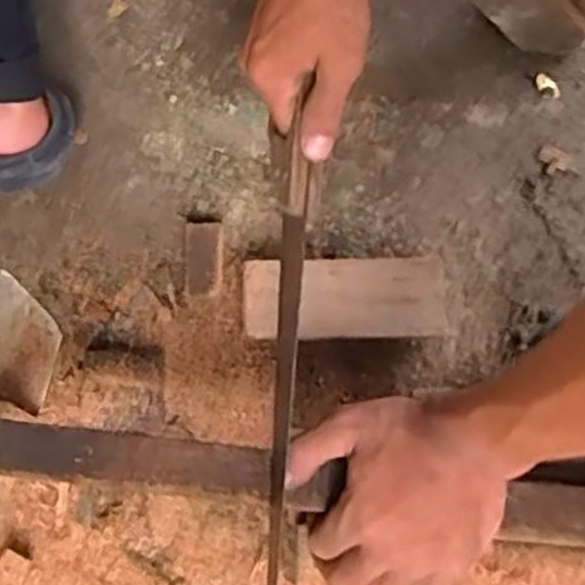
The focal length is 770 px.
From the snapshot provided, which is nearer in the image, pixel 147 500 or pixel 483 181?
pixel 147 500

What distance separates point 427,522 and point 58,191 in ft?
1.233

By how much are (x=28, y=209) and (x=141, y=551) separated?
0.279m

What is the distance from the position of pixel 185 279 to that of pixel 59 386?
0.130 m

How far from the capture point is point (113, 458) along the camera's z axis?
47.2cm

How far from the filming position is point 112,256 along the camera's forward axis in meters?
0.629

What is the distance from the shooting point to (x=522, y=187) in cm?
68.4

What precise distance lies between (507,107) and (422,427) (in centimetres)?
35.2

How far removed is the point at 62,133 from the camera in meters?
0.585

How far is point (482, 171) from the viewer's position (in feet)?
2.241

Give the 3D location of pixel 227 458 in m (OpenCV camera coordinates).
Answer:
(-0.042, 0.099, 0.484)

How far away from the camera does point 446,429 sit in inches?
17.99

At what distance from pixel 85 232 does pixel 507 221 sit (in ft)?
1.143

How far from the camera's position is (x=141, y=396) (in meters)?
0.585

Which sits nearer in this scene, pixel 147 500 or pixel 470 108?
pixel 147 500

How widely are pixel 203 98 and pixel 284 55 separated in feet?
0.748

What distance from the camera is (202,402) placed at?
0.605 metres

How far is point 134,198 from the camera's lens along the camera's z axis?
2.086 ft

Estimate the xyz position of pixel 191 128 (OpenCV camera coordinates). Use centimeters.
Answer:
(-8.8, -14.2, 65.5)

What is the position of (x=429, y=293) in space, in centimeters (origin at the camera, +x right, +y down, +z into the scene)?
(9.7, -0.2, 59.9)
